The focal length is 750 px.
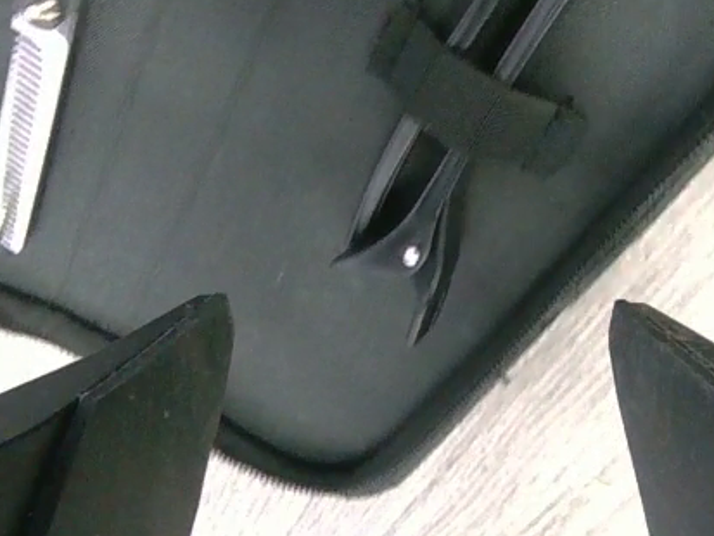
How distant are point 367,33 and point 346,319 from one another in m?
0.079

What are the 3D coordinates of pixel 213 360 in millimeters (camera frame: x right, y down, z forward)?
(-26, 17, 144)

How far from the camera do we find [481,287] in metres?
0.178

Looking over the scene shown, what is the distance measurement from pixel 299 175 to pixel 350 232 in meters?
0.018

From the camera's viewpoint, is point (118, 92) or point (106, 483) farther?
point (118, 92)

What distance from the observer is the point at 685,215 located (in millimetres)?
158

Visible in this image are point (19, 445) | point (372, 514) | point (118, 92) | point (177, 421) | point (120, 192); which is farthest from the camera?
point (372, 514)

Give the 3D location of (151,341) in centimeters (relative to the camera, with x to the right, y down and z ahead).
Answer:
(-3.1, 1.1, 11.9)

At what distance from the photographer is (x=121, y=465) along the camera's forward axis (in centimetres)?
10.2

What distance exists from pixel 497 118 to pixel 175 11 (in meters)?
0.070

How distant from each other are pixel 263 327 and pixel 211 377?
0.065 m

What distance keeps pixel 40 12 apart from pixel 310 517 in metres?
0.176

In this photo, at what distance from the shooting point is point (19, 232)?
210 millimetres

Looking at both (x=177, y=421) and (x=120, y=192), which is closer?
(x=177, y=421)

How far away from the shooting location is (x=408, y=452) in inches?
8.79

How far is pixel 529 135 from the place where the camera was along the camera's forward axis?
14.3cm

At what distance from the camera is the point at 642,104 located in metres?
0.140

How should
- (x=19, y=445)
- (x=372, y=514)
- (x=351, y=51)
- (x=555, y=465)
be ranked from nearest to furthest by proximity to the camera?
(x=19, y=445), (x=351, y=51), (x=555, y=465), (x=372, y=514)

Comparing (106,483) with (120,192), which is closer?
(106,483)

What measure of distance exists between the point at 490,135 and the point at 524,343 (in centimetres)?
6.6

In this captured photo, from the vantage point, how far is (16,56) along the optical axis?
0.173 meters

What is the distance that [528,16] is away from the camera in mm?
132

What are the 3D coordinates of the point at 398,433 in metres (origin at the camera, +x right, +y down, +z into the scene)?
(0.013, 0.048, 0.221)
